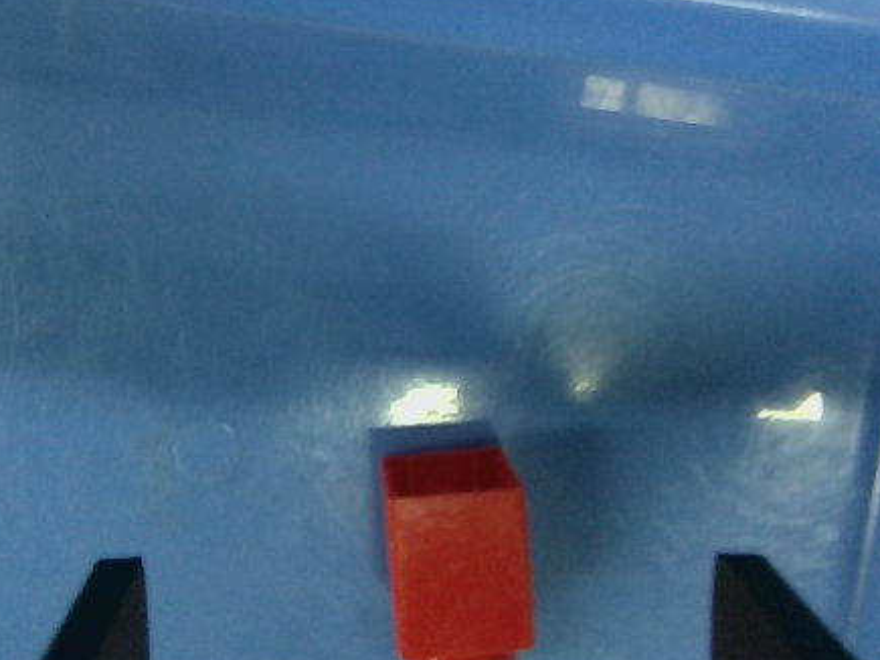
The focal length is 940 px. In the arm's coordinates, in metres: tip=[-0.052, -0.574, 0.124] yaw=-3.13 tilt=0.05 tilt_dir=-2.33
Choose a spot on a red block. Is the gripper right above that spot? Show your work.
Red block: pixel (458, 505)
Spot straight below the gripper: (404, 458)
Gap right in the picture ~ 0.011 m
Gap up in the picture ~ -0.005 m
Picture right, in the arm's axes = (cos(yaw), sin(yaw)) = (cos(-3.13), sin(-3.13)) = (-1.000, -0.012)
Picture up, in the arm's axes = (-sin(yaw), cos(yaw)) = (0.012, -1.000)
Move = gap right * picture right + gap up * picture up = 0.011 * (-1.000, -0.012) + (-0.005) * (0.012, -1.000) = (-0.011, 0.005) m
Target = tip + move = (-0.052, -0.574) + (-0.011, 0.005) = (-0.063, -0.569) m
Length of the move = sqrt((-0.011)**2 + 0.005**2) = 0.012 m
Lined up (within 0.02 m)? 0.012 < 0.02, so yes
